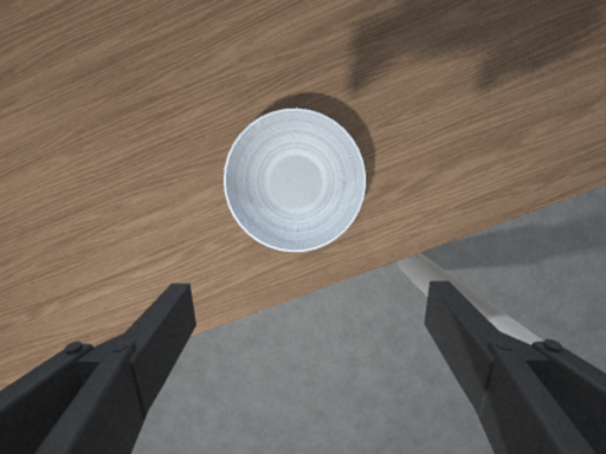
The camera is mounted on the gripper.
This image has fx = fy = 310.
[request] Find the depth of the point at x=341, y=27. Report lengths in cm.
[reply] Maybe 43.1 centimetres.
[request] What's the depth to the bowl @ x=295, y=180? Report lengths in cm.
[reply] Estimated at 46.5 centimetres.
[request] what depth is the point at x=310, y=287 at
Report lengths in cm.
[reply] Estimated at 49.9 centimetres.
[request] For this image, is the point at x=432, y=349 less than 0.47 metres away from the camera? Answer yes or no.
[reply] No
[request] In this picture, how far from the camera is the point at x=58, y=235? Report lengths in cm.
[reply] Roughly 49.1 centimetres.
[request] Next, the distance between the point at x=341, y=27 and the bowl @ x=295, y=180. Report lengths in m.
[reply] About 0.223 metres.
